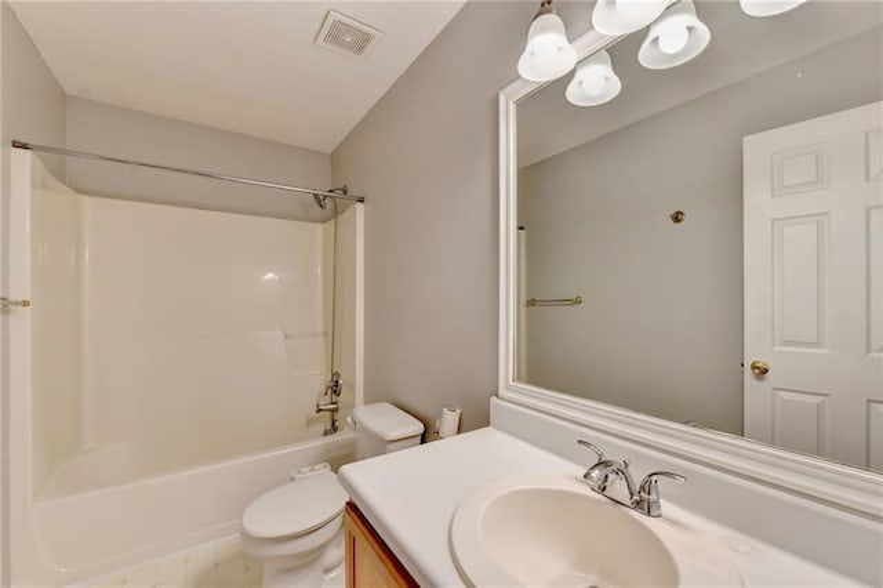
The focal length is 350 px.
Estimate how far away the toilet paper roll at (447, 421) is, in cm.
129.7
